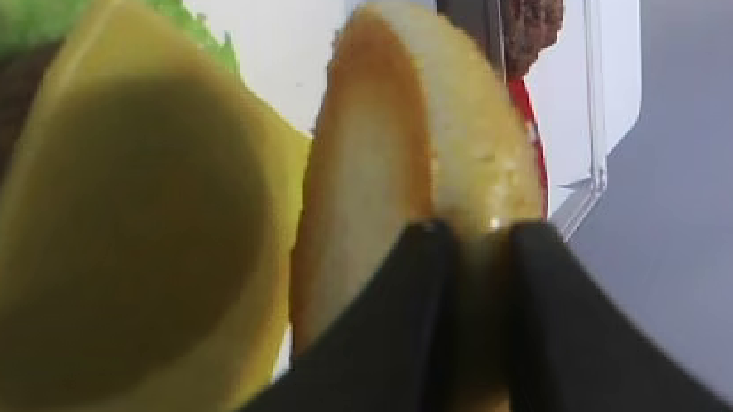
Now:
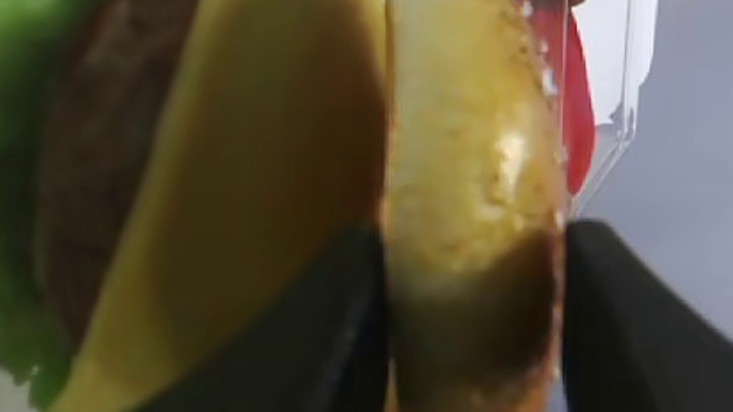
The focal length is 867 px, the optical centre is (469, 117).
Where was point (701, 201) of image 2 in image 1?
[729, 230]
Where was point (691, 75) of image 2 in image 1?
[704, 105]
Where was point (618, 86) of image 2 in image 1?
[587, 143]
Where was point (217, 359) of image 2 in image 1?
on the gripper
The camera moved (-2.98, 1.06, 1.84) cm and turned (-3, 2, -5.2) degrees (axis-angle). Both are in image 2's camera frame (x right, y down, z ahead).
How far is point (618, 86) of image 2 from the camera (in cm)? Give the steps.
Match in image 1: (587, 143)
Lens distortion: small
With the camera's turn undone = (587, 143) rotated by (3, -2, 5.2) degrees = (556, 107)
Parallax in x = 556 - 618 = -62 px
Pixels from centre = 556 - 469 = 87 px
Depth = (focal length × move right - pixels from centre × move ahead) / parallax = (867 × (-2.98) - 87 × 1.84) / (-62) = (-2583.66 - 160.08) / (-62) = -2743.74 / (-62) = 44.3 cm
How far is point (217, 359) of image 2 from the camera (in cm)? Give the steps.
Match in image 1: it moves with the camera, so can't triangulate
Depth ≈ 8.2 cm
